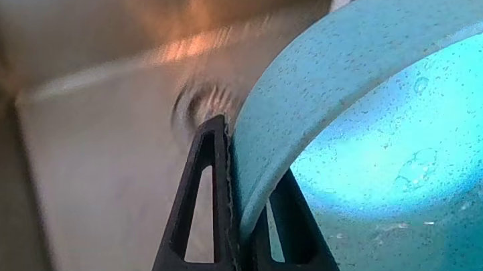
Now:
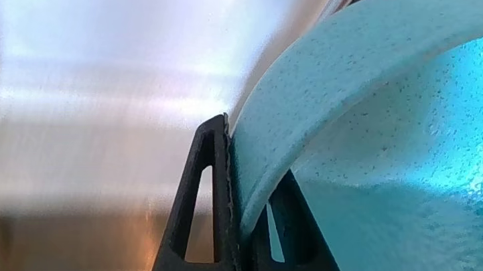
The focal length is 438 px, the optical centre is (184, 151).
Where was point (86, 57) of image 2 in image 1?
out of view
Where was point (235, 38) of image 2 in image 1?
out of view
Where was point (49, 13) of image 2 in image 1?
out of view
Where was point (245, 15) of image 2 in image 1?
out of view
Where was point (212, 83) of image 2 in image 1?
out of view
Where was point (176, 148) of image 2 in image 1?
out of view
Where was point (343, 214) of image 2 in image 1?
out of view
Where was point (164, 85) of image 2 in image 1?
out of view
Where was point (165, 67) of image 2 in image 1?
out of view
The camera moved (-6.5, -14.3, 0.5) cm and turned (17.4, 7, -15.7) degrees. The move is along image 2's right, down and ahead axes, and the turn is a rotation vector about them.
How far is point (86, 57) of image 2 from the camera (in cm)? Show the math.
Same point in image 1: out of view, so can't triangulate
Depth ≈ 40.5 cm
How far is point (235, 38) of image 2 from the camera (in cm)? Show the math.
Same point in image 1: out of view, so can't triangulate
Depth ≈ 42.0 cm
